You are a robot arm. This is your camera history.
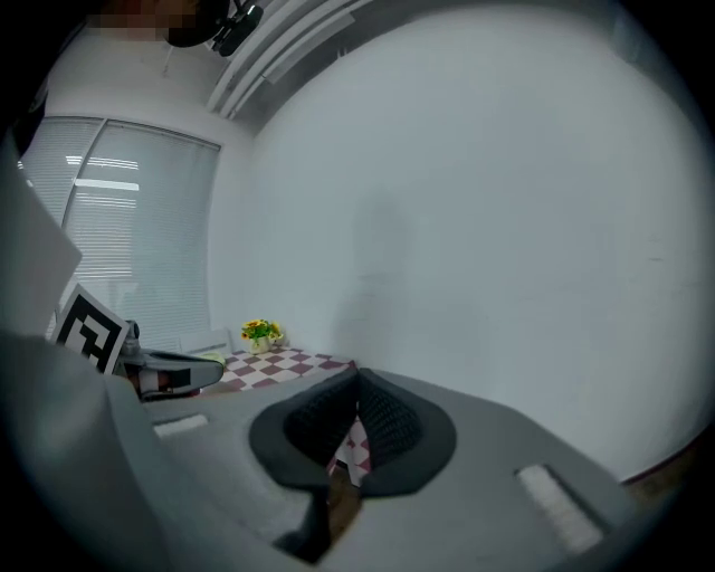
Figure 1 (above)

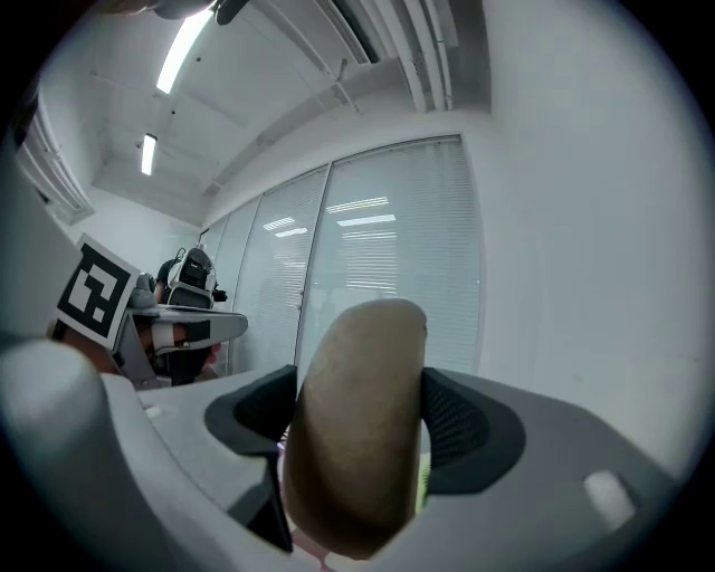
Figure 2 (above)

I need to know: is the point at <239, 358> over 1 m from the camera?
Yep.
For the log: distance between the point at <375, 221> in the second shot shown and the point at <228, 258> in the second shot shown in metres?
2.086 m.
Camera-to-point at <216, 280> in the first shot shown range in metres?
0.980 m.
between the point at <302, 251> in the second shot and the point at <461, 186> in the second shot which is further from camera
The point at <302, 251> in the second shot.
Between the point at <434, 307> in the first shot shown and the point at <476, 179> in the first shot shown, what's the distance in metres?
0.372 m.
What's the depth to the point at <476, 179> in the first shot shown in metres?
0.354 m.
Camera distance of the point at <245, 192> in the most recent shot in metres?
2.059 m.
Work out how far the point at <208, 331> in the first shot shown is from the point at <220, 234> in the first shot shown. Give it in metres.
0.701 m.
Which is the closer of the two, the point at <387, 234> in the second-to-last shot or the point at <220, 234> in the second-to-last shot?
The point at <387, 234> in the second-to-last shot.
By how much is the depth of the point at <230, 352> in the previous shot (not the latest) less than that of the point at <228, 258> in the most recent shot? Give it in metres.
0.955 m.
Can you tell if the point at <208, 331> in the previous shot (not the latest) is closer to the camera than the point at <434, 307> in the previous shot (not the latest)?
Nope.
